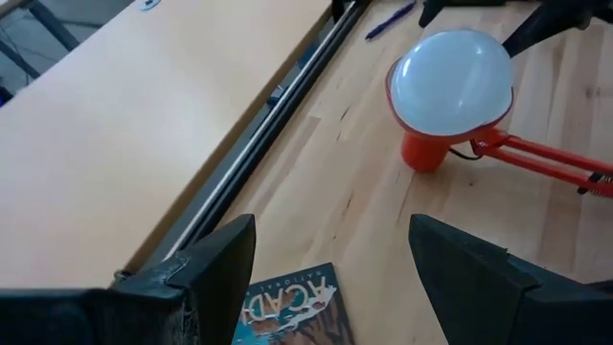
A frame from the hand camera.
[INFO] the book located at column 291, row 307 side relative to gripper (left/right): Left
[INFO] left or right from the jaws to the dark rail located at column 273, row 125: Left
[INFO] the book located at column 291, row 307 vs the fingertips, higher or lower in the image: Lower
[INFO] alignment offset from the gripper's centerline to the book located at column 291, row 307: Left 0.030 meters / down 0.204 meters
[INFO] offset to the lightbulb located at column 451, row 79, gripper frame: Right 0.112 meters / up 0.042 meters / forward 0.181 meters
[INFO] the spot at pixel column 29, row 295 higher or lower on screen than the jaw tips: Lower
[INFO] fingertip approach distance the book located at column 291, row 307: 0.181 meters
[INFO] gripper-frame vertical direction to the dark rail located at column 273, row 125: Down
